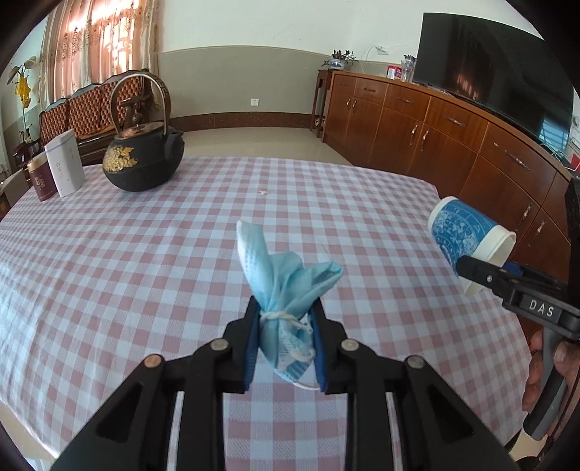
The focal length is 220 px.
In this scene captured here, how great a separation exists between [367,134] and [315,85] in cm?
120.6

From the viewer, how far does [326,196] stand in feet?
1.05

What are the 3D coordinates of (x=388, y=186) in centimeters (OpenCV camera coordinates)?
(19.8, -11.5, 37.6)

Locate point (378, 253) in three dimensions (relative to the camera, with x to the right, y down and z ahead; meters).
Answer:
(0.109, 0.008, 0.239)

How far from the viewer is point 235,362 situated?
0.07 metres

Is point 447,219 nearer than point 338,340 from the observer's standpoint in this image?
No

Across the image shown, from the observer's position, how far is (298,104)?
2161 mm

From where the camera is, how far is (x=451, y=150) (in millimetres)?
769

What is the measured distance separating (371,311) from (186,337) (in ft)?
0.52

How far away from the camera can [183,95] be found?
176.8 centimetres

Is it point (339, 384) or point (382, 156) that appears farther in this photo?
point (382, 156)

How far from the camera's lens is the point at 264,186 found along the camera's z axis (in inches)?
12.95

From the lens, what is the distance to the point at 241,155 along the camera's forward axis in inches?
61.32

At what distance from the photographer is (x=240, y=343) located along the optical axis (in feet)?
0.25

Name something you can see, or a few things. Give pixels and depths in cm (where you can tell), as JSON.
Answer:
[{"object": "long wooden sideboard", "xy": [453, 145], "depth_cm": 75.0}, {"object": "dark red tin", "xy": [40, 179]}, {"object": "crumpled light-blue face mask", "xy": [286, 290], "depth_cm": 10.4}, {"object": "television", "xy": [500, 69]}, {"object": "small scrap", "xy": [262, 192], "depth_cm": 31.2}, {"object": "checked tablecloth", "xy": [145, 272], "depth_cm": 19.3}]

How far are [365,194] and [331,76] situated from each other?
1.97 meters

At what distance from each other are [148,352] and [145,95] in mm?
2460

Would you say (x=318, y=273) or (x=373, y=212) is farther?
(x=373, y=212)
